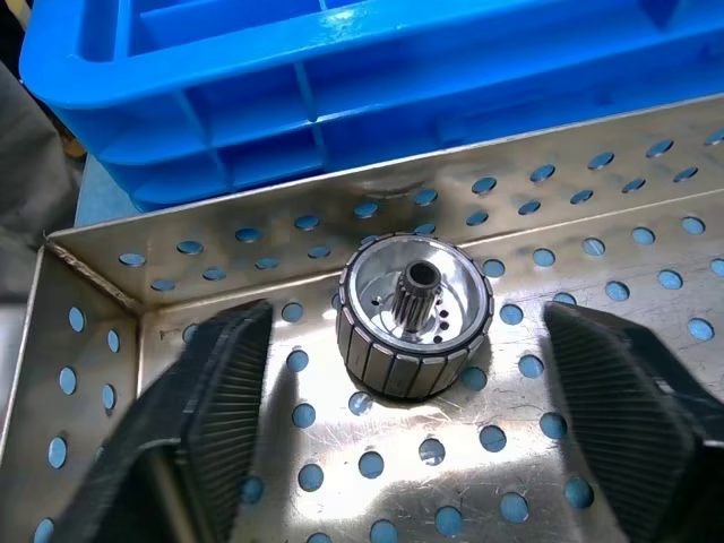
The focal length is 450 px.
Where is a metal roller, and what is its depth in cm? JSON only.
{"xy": [415, 299], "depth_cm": 9.2}
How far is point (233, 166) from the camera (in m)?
0.117
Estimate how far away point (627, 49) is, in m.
0.109
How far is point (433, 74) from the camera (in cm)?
10.7
